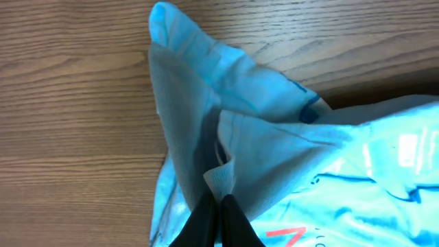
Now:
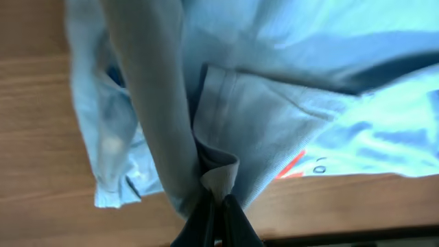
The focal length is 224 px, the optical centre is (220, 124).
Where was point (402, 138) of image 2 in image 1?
[377, 222]
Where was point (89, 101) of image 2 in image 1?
[167, 180]
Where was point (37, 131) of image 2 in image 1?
[126, 197]
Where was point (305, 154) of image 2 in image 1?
[305, 230]
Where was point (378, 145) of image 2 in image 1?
[360, 226]
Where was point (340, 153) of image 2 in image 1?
[332, 230]
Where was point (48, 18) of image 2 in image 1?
[160, 137]
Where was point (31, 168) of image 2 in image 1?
[109, 225]
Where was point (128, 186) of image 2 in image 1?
hidden
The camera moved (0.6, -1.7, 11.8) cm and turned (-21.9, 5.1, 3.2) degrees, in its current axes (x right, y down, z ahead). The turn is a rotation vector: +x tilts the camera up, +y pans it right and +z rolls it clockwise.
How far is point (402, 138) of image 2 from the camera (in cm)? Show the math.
Match in image 1: (377, 222)
Lens distortion: small
Corrected for the turn = (377, 222) rotated by (21.9, -5.1, -3.2) degrees = (341, 121)
Shift in x = 341 − 402 = -61 px
Pixels from centre = 341 − 220 = 121 px
Depth = (focal length × move right − pixels from centre × move ahead) / shift = (224 × 0.6 − 121 × 11.8) / (-61) = (134.4 − 1427.8) / (-61) = -1293.4 / (-61) = 21.2 cm
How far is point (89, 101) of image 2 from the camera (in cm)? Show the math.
Match in image 1: (167, 180)
Lens distortion: small
Corrected for the turn = (167, 180) rotated by (21.9, -5.1, -3.2) degrees = (148, 97)
Shift in x = 148 − 89 = 59 px
Pixels from centre = 148 − 220 = -72 px
Depth = (focal length × move right − pixels from centre × move ahead) / shift = (224 × 0.6 − (-72) × 11.8) / 59 = (134.4 − (-849.6)) / 59 = 984 / 59 = 16.7 cm
